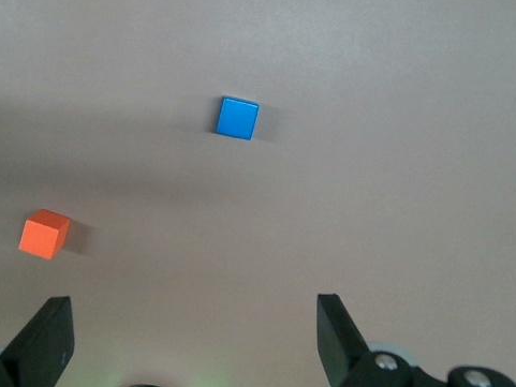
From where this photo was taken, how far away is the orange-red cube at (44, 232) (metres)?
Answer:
It's roughly 0.602 m from the lens.
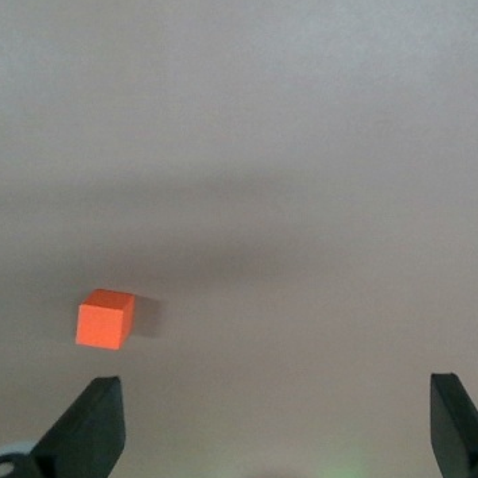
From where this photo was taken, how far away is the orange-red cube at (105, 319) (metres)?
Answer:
It's roughly 0.598 m from the lens.
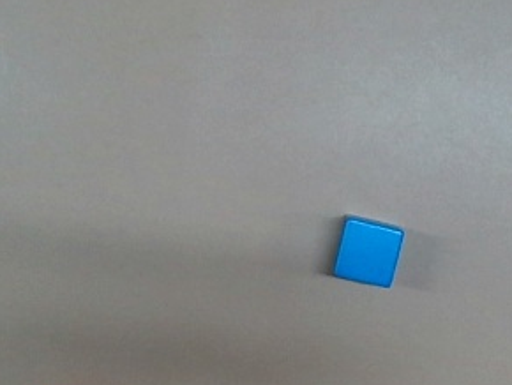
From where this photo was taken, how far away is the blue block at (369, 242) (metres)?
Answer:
It's roughly 0.571 m from the lens.
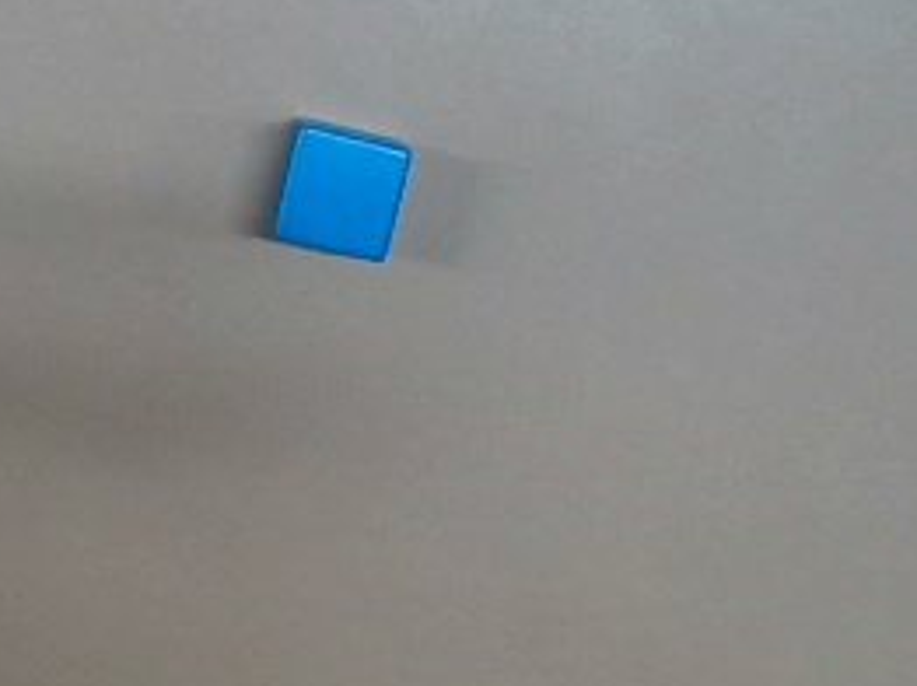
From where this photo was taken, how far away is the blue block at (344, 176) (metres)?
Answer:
It's roughly 0.573 m from the lens.
